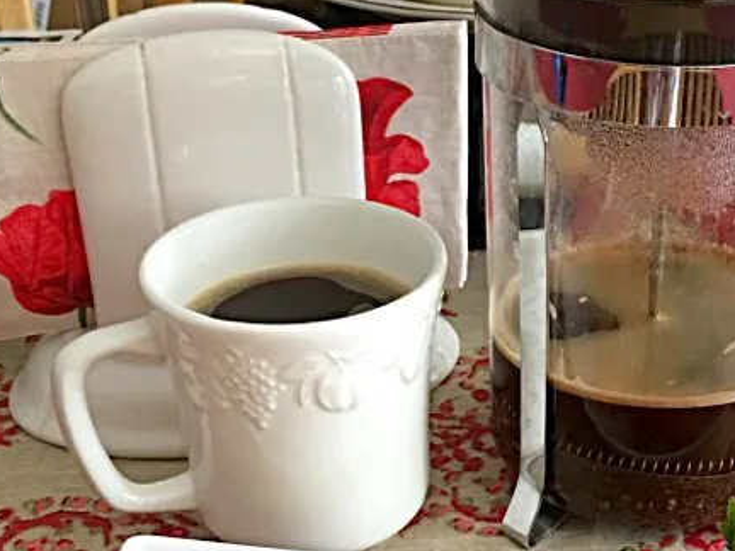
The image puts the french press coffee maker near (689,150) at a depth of 27.0 inches.
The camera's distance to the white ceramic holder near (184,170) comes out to 28.0 inches.
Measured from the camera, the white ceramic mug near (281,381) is 25.7 inches away.
